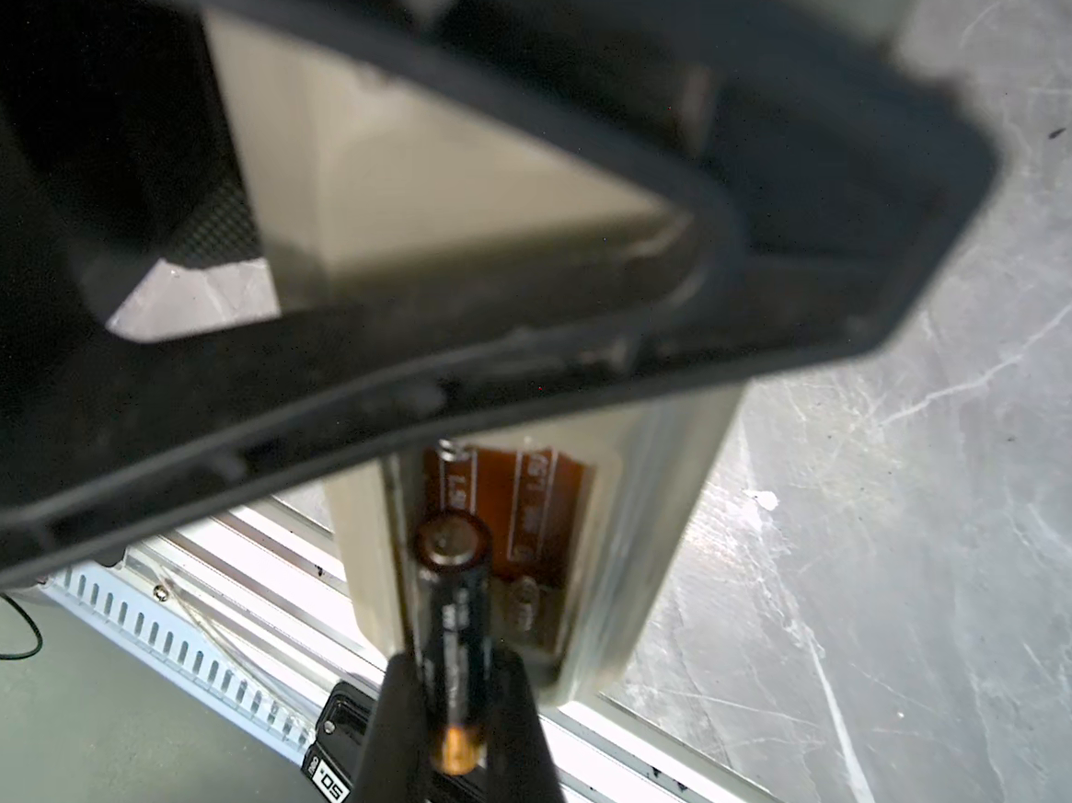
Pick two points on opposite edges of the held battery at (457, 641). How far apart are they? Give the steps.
True span ~ 1.0 cm
Opposite edges: (416, 643), (494, 641)
Apparent span = sqrt((494 - 416)**2 + (643 - 641)**2) = 78 px
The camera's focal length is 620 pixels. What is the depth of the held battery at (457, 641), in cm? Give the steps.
Depth = focal length * true span / apparent span = 620 * 1.0 / 78 = 7.9 cm
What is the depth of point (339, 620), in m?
0.340
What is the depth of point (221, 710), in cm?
37.5
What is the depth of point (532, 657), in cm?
9.4
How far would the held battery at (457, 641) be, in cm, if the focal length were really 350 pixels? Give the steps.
Depth = focal length * true span / apparent span = 350 * 1.0 / 78 = 4.5 cm
